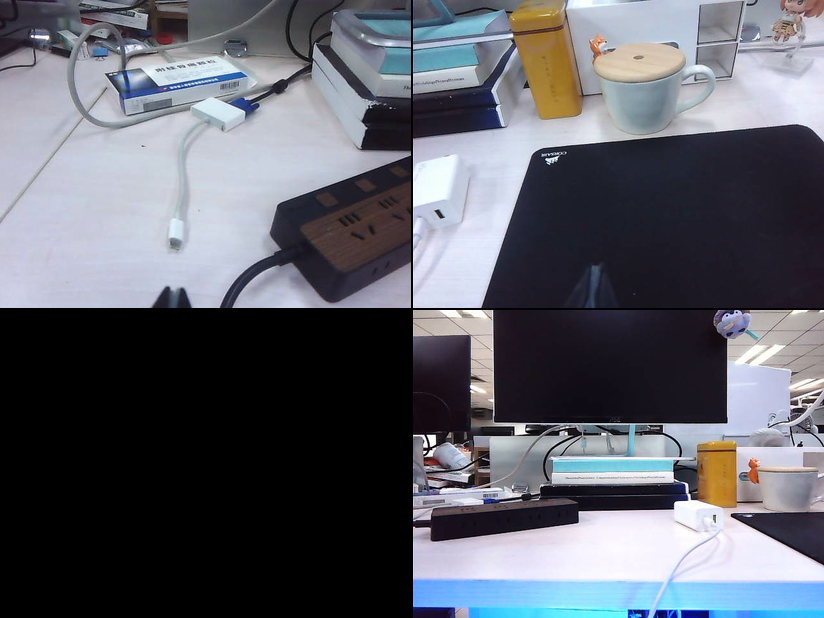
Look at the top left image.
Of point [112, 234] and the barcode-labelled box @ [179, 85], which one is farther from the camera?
the barcode-labelled box @ [179, 85]
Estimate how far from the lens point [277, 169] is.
34.4 cm
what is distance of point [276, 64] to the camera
58.9 cm
